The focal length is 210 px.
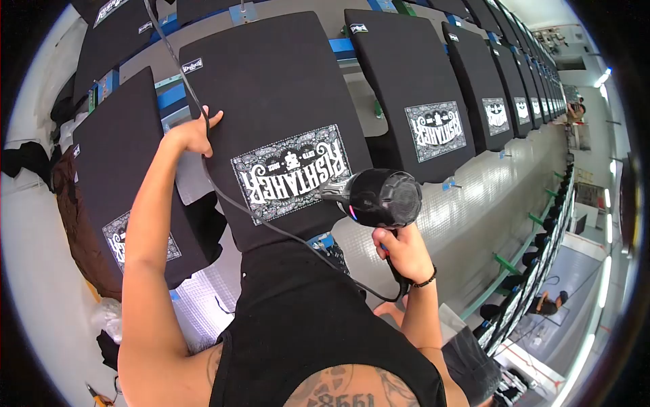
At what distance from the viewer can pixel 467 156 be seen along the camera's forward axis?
647mm

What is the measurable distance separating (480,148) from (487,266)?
2.520 meters

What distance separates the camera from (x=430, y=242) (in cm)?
173.3

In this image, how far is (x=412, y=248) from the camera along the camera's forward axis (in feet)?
0.906

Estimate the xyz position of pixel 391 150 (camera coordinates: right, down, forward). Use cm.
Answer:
(22.6, -16.8, 61.1)

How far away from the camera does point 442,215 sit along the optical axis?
172.0cm

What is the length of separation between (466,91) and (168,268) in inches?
47.73

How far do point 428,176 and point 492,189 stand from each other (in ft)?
7.136

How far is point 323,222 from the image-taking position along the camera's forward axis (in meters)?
0.570

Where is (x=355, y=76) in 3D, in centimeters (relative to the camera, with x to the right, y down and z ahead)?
(24.8, -86.7, 121.5)

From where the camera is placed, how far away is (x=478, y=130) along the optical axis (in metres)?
0.641

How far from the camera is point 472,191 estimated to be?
5.848 ft

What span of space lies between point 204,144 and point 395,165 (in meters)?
0.529

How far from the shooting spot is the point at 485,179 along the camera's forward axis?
1.819 metres

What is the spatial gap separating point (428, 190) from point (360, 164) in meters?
1.375

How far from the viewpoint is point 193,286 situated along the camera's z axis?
4.102 ft

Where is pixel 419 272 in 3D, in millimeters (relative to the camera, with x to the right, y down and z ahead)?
(149, 101, 272)
